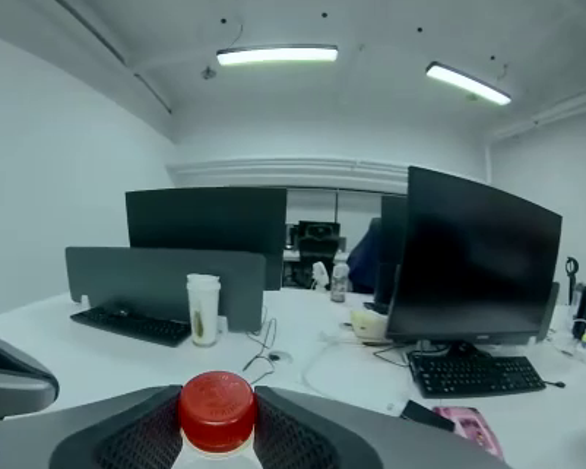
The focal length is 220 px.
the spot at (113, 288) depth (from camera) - 0.6 m
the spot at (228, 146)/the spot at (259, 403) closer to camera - the spot at (259, 403)
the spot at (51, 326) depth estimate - 0.4 m
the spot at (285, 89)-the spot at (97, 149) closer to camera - the spot at (97, 149)
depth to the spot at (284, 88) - 3.2 m
